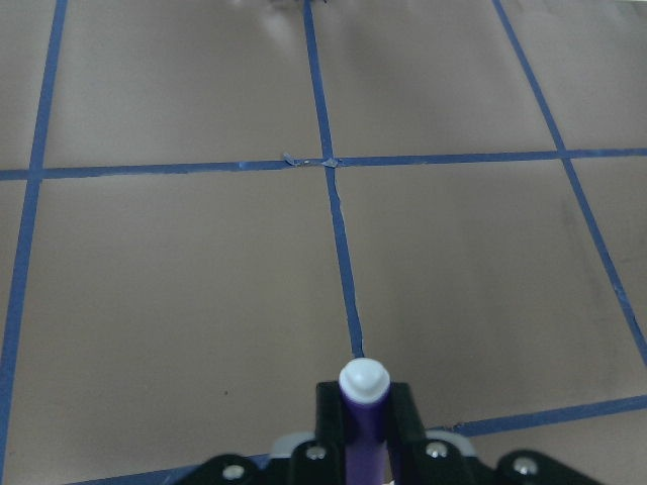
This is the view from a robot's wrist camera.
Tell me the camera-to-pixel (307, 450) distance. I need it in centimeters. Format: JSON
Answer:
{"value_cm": 11.5}
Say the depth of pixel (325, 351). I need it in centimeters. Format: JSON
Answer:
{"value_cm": 35.4}
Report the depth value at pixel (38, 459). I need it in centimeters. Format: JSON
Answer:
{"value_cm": 29.9}
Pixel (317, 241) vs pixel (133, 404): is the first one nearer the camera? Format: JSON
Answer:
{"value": false}
